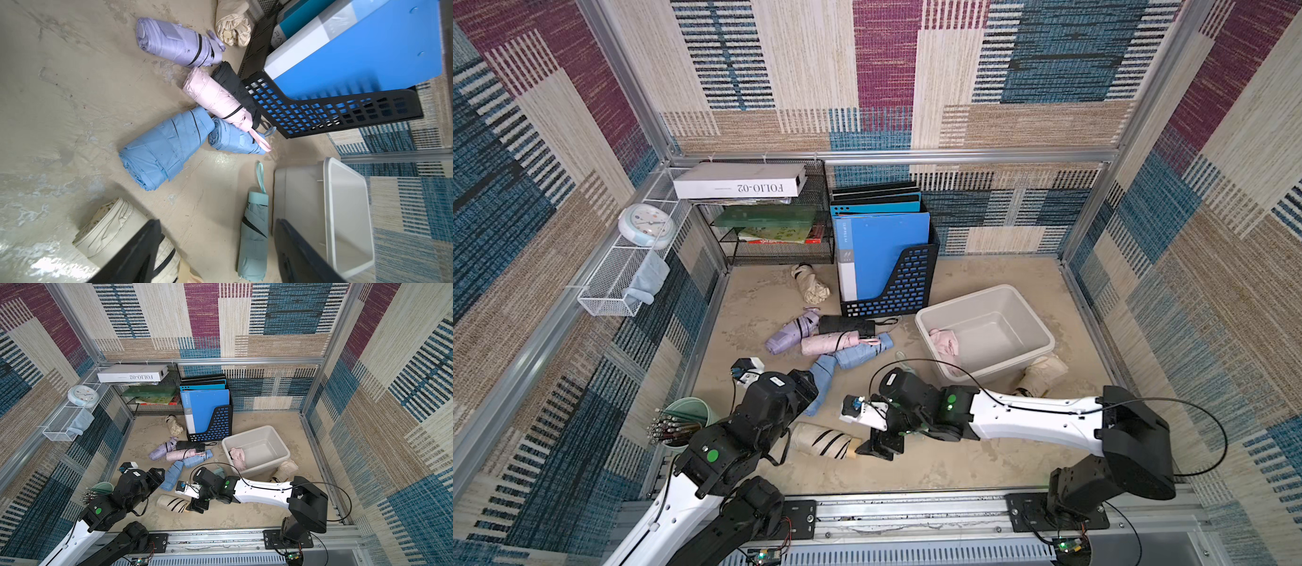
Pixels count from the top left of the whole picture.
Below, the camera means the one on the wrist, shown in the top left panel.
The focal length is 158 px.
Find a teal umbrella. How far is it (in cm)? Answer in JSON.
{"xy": [253, 235], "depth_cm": 32.9}
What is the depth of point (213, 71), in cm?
36.2
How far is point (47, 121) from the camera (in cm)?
19.1
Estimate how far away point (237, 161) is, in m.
0.369
